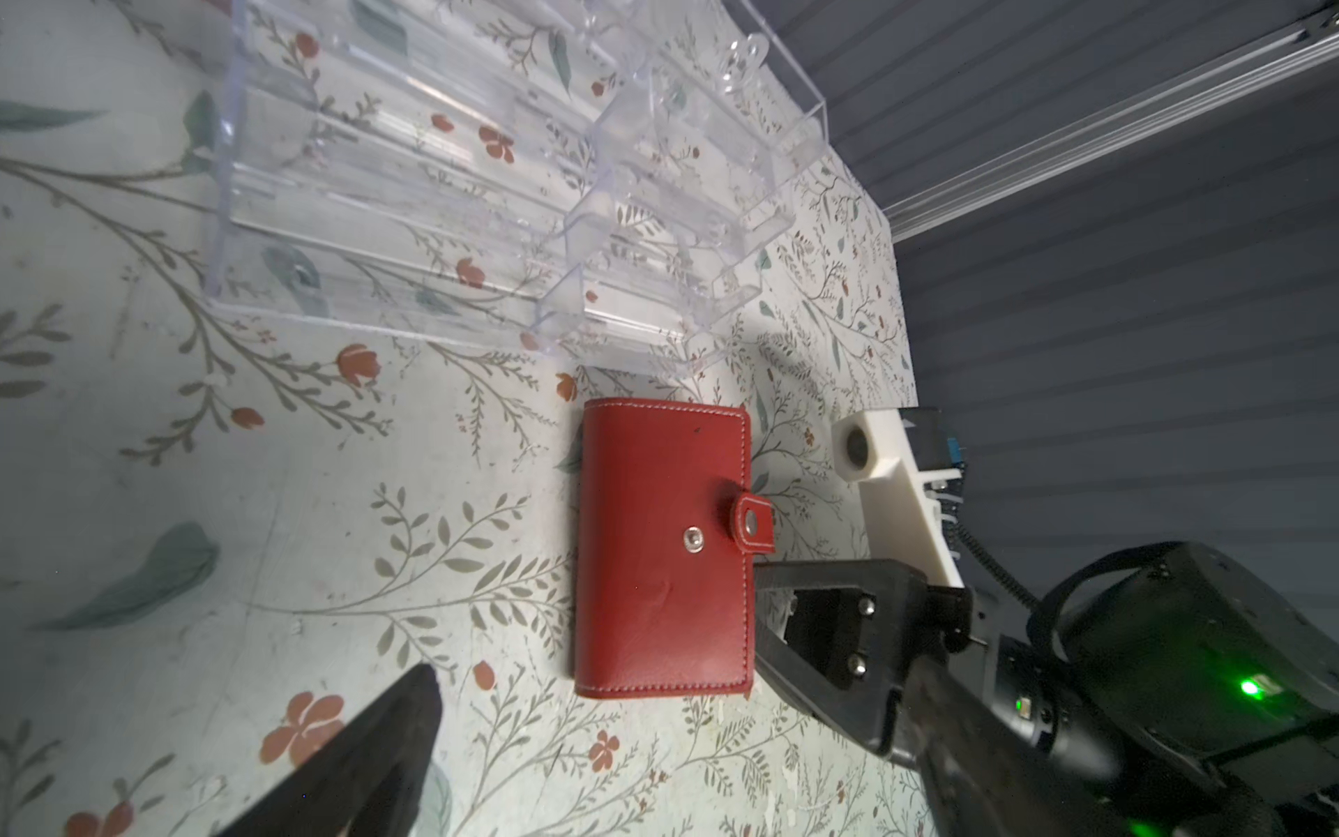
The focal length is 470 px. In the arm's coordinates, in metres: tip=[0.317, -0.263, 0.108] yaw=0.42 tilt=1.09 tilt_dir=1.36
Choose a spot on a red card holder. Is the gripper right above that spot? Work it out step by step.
Red card holder: at (676, 527)
Spot straight below the gripper: (457, 649)
Offset right in the image ≈ 0.061 m
Offset up in the image ≈ 0.038 m
Image right, in the arm's axes = (cos(yaw), sin(yaw)) = (cos(0.42), sin(0.42)) = (0.913, 0.408)
Image up, in the arm's axes = (-sin(yaw), cos(yaw)) = (-0.408, 0.913)
Move = offset right × image right + offset up × image up = 0.061 × (0.913, 0.408) + 0.038 × (-0.408, 0.913) = (0.040, 0.060) m
Target = tip + move = (0.317, -0.263) + (0.040, 0.060) = (0.357, -0.203) m
Length of the move = √(0.040² + 0.060²) = 0.072 m
Lined up (within 0.02 m)? 0.072 ≥ 0.02, so no
